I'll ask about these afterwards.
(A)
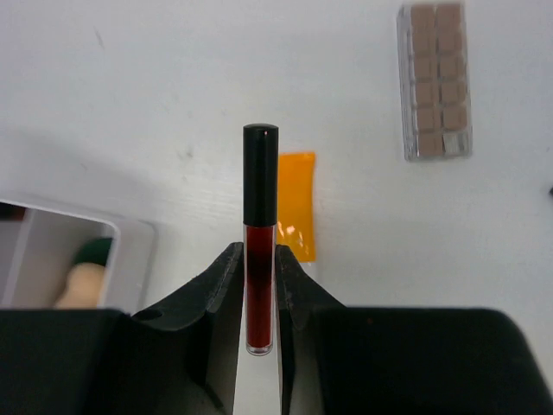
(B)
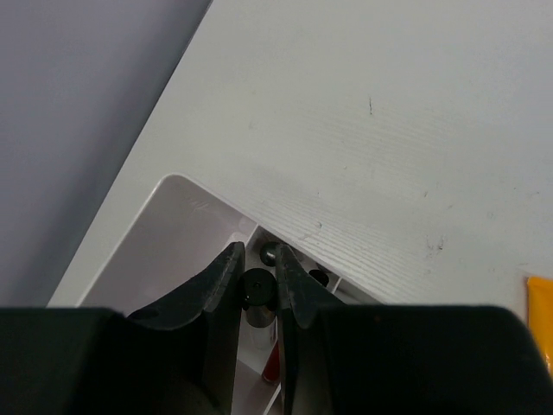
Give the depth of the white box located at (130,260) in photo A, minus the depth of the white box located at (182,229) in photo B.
6 centimeters

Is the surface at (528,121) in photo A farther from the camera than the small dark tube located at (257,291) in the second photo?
yes

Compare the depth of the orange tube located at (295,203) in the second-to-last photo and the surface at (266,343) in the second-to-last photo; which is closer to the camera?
the surface at (266,343) in the second-to-last photo

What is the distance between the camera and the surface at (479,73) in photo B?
29 centimeters

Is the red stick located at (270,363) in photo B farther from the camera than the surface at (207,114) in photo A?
no

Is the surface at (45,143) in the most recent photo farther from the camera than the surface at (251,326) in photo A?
yes

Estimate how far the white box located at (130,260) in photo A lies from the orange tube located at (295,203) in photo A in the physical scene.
14 centimeters

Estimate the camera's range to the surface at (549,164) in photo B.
26 centimeters

